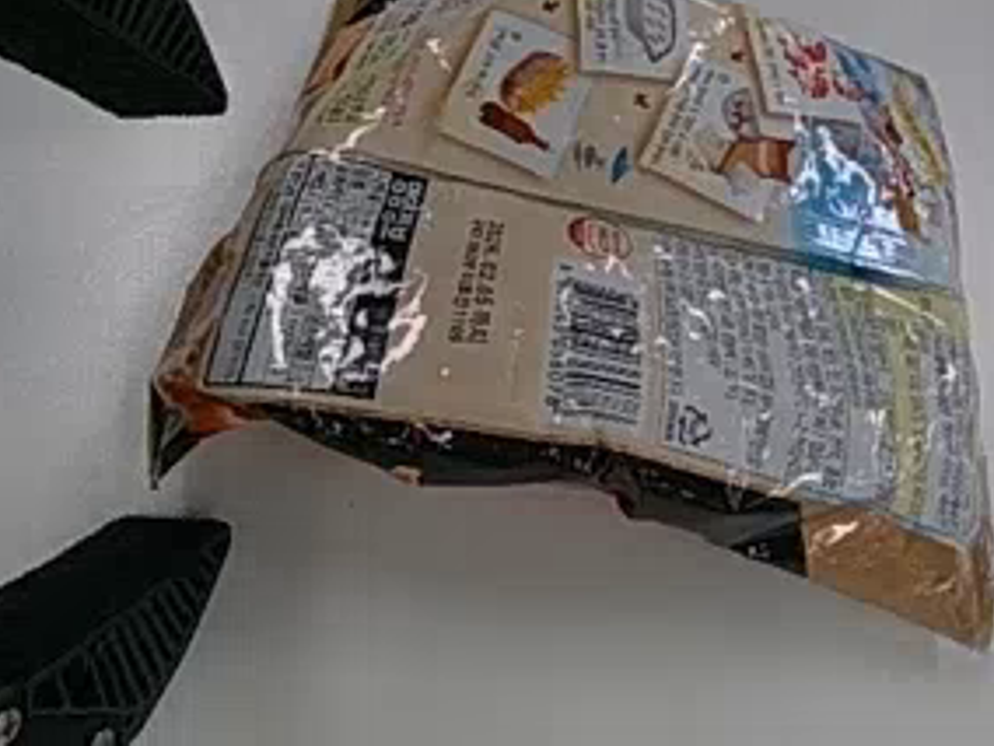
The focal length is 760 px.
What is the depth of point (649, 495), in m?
0.152
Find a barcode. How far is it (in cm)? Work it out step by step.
Pixel: (593, 376)
Edges: (551, 346), (638, 346)
Size in pixels = 638 - 551 = 87 px
Real size ≈ 1.8 cm
Distance = focal length × real size / size in pixels = 760 × 1.8 / 87 = 15.7 cm
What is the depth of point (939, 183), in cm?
20.3
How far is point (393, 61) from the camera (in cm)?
18.8
